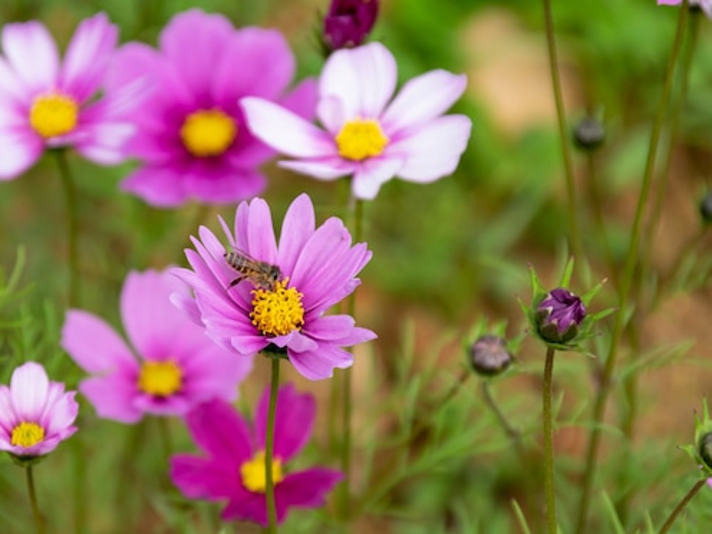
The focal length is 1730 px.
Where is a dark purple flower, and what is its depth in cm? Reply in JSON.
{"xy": [249, 458], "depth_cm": 48.3}
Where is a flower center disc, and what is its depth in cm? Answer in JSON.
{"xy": [208, 132], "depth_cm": 53.6}
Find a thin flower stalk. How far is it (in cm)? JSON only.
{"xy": [269, 474], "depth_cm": 41.3}
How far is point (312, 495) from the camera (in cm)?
45.6
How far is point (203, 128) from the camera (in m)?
0.54
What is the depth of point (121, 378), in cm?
49.4
